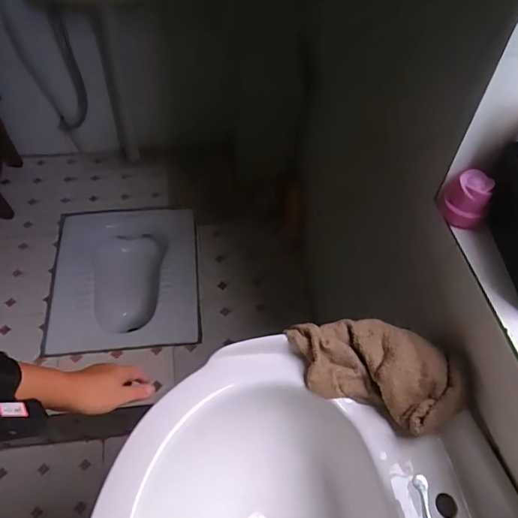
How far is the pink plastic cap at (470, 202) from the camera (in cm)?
61.4
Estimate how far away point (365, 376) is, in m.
0.593
